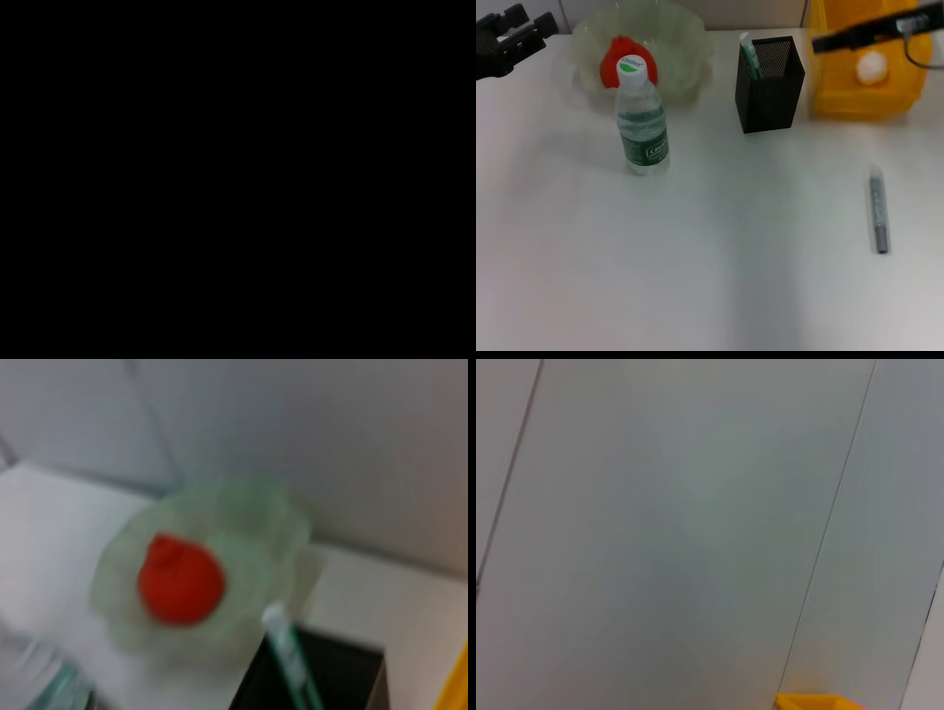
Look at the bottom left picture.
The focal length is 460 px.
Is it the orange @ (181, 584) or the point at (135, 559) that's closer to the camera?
orange @ (181, 584)
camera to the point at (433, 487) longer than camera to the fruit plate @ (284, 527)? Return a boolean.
false
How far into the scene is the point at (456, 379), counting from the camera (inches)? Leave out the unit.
12.4
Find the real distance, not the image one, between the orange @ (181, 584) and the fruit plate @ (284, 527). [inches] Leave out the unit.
4.7
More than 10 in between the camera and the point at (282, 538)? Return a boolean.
true
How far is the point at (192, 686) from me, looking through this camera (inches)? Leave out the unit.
16.0
